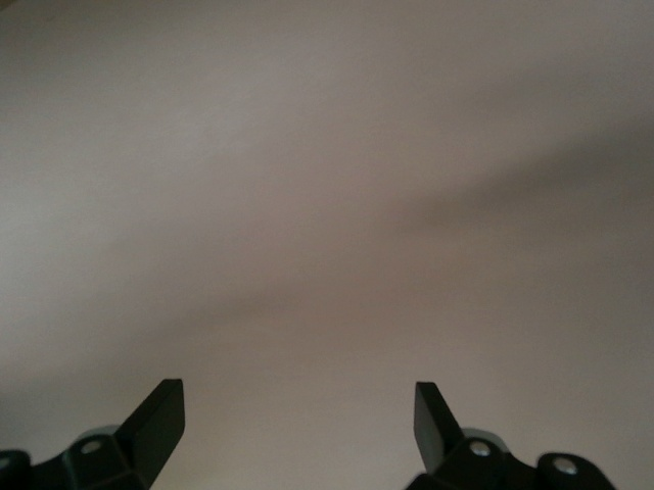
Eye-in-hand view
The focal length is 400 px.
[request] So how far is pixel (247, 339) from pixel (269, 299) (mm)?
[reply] Around 70 mm.
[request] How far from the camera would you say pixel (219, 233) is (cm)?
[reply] 46.1 cm, roughly.
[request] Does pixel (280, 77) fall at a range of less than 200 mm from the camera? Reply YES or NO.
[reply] NO
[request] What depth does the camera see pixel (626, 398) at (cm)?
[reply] Somewhere near 45.9 cm.
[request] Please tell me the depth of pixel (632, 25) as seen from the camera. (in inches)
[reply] The depth is 12.9 in.
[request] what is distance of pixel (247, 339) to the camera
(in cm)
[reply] It's roughly 51.3 cm from the lens.
